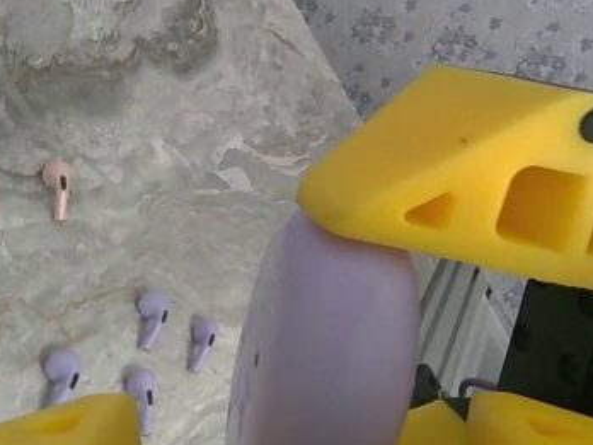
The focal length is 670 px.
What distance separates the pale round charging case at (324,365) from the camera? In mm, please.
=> 84 millimeters.
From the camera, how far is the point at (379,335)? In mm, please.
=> 85 millimeters.
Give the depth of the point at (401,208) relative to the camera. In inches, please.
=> 3.5 inches.
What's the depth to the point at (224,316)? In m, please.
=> 0.427 meters.
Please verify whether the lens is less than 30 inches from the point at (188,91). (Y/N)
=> Y.
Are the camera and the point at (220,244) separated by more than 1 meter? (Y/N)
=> N.
